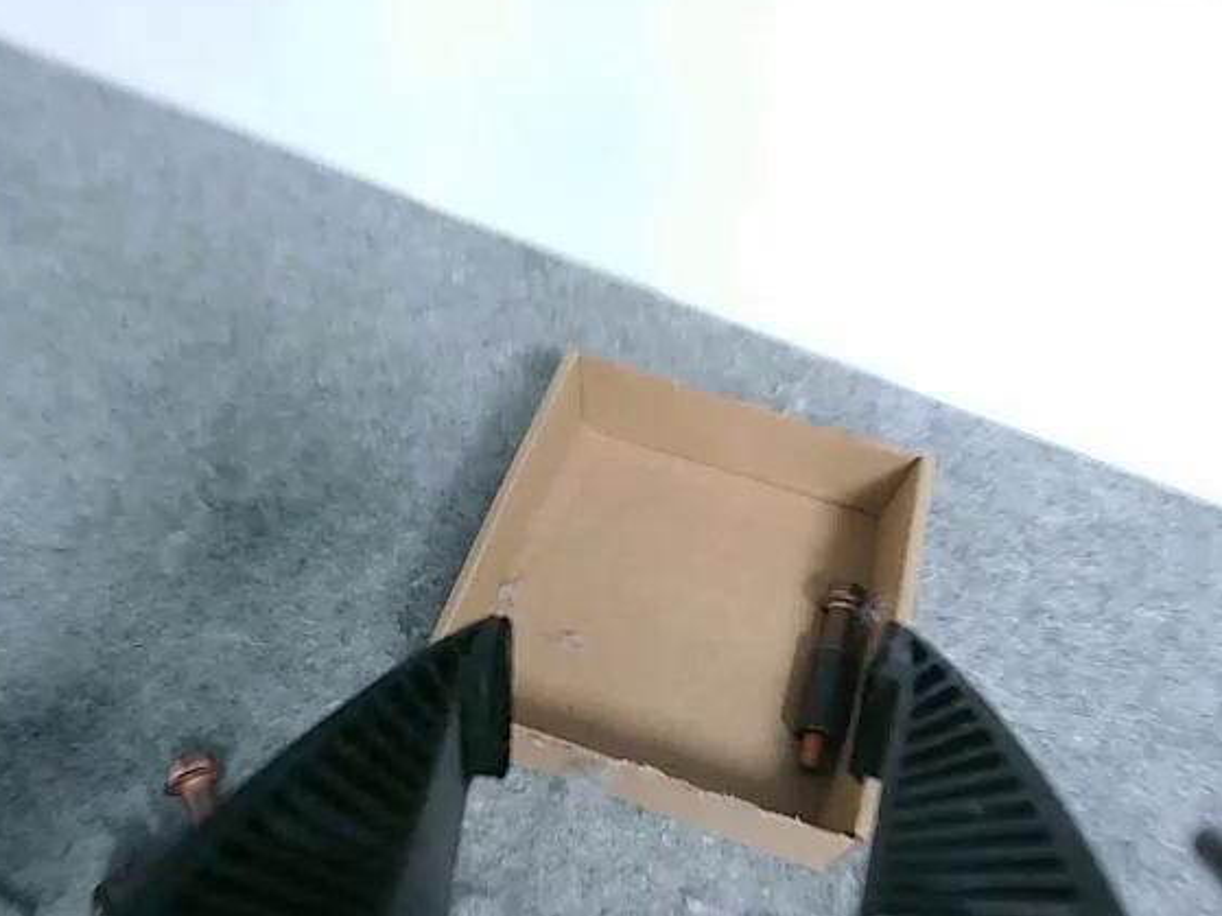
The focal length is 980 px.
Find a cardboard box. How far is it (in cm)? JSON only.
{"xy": [670, 525], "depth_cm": 40.9}
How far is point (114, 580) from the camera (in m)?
0.387
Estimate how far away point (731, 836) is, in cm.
34.2
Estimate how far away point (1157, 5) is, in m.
0.293
